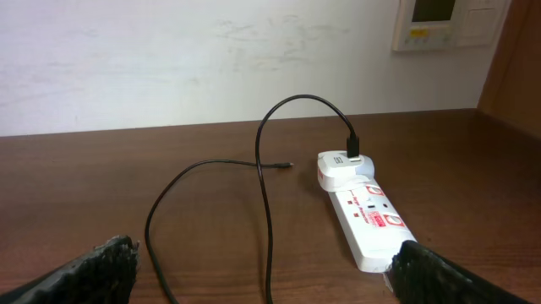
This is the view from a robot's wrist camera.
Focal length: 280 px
Input: Which of the two, the spot at pixel (144,106) or the spot at pixel (50,253), is further from the camera?
Output: The spot at pixel (144,106).
Input: Which has the lower depth value, the spot at pixel (247,124) or the spot at pixel (339,226)?
Output: The spot at pixel (339,226).
Input: Give me the range from the camera to the spot at pixel (465,124).
Output: 58.2 cm.
Input: Are the camera and the spot at pixel (176,56) less than 100 cm apart? Return a boolean.
Output: True
Input: Quick sanity check: the spot at pixel (222,97) more than 20 cm out from the camera? Return a boolean.
Output: True
